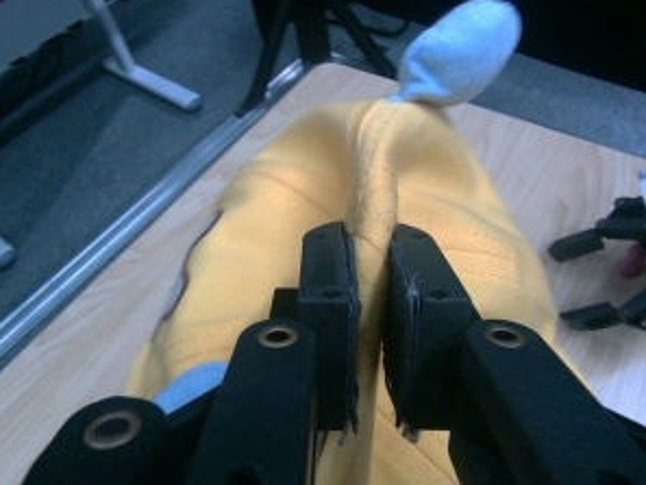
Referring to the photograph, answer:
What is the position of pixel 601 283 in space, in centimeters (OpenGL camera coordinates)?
(24.2, -3.6, -41.0)

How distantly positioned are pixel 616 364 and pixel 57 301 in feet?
4.022

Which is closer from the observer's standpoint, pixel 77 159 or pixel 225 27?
pixel 77 159

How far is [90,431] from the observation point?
2.19 inches

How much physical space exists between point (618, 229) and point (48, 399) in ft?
1.627

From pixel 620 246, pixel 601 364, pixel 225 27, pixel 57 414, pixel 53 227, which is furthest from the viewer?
pixel 225 27

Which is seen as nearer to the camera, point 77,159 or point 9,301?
point 9,301

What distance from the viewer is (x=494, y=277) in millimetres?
134

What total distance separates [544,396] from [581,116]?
5.170 ft

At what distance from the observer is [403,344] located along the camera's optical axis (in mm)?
81

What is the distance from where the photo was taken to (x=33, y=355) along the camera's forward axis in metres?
0.427

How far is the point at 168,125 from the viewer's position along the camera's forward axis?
153.8 cm

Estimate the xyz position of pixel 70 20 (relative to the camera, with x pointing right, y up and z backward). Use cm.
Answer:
(-88.5, 77.8, -164.8)

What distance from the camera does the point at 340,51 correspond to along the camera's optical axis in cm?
170.3

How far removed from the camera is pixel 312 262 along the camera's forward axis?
0.300 ft

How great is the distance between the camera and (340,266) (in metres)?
0.089

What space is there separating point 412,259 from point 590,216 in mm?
433
